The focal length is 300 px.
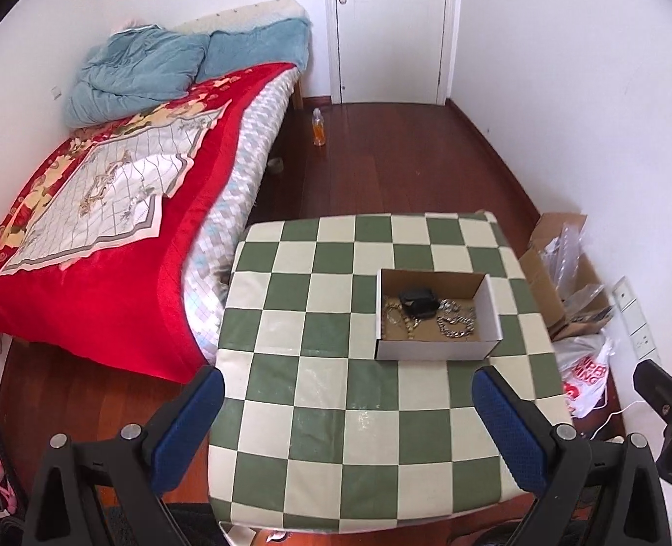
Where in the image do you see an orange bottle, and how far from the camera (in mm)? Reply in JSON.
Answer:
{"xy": [318, 128], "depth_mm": 1616}

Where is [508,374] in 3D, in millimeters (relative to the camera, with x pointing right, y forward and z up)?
(269, 396, -158)

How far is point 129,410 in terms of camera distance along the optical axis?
774 millimetres

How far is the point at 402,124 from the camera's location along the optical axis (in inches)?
72.69

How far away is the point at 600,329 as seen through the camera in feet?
2.217

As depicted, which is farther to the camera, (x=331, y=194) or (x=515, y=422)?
(x=331, y=194)

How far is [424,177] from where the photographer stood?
4.737 ft

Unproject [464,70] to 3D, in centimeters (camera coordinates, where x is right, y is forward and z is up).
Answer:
(90.6, 165.7, 146.3)

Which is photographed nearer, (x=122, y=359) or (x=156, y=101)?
(x=122, y=359)

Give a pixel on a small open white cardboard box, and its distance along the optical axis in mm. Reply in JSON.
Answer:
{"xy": [435, 347], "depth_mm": 383}

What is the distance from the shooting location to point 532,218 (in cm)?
120.2

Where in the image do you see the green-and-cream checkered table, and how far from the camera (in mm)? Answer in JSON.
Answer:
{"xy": [325, 389], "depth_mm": 411}

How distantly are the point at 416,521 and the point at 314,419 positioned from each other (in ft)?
0.678

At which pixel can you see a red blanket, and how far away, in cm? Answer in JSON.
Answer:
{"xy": [101, 256], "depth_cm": 52.2}

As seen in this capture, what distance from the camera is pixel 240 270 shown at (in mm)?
553

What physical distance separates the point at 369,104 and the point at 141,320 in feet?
7.311

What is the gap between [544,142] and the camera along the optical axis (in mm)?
1013

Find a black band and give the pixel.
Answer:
[418,301]

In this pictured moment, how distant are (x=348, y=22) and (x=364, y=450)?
92.93 inches

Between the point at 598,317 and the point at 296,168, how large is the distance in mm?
1518

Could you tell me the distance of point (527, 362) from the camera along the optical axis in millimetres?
403
